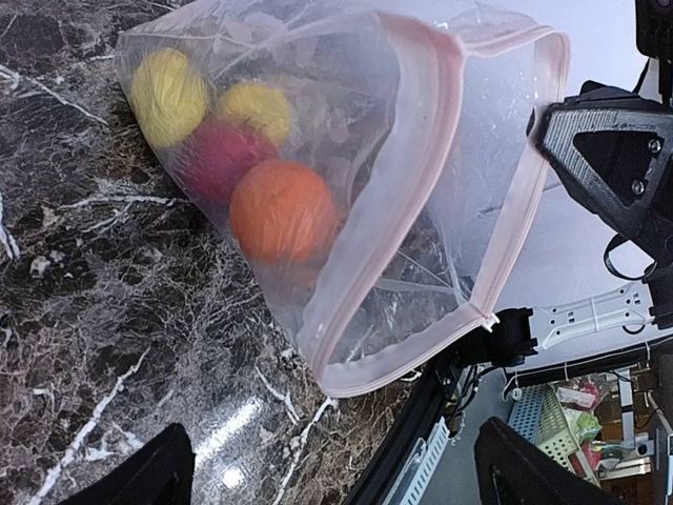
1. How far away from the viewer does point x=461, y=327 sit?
16.5 centimeters
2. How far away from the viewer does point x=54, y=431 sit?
16.2 centimeters
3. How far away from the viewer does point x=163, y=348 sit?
24.2 centimeters
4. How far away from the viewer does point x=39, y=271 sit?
18.6 centimeters
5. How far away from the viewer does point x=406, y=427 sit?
42.5 centimeters
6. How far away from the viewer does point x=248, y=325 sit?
30.6 centimeters
